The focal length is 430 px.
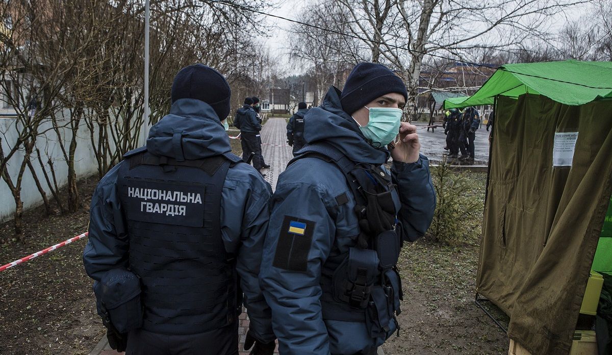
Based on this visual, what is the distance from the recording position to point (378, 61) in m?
12.5

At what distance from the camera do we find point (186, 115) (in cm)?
207

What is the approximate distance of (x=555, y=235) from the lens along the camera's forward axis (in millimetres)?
3035

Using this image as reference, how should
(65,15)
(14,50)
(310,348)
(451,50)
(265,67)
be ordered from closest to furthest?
1. (310,348)
2. (14,50)
3. (65,15)
4. (451,50)
5. (265,67)

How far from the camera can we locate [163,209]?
1.98 metres

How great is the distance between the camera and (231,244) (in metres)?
1.98

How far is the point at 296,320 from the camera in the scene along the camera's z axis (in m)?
1.70

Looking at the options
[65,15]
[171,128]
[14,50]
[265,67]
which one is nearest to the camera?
[171,128]

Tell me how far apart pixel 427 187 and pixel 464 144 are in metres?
14.4

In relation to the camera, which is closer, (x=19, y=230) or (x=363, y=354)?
(x=363, y=354)

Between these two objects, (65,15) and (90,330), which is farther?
(65,15)

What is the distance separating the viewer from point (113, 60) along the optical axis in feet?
25.7

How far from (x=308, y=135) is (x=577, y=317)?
227 cm

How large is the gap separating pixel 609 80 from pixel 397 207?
2.02m

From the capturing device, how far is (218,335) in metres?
2.07

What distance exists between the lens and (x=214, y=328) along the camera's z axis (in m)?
2.05

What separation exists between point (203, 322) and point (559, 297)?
7.84 feet

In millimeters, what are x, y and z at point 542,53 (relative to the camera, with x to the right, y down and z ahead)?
(10340, -5410, 18844)

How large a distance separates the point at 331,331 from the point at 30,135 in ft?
17.6

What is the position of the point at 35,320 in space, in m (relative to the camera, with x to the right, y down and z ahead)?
(-2.51, 1.32, 4.00)

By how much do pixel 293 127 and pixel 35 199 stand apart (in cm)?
711

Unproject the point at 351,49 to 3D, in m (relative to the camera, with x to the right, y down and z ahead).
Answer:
(1.40, -3.97, 13.34)
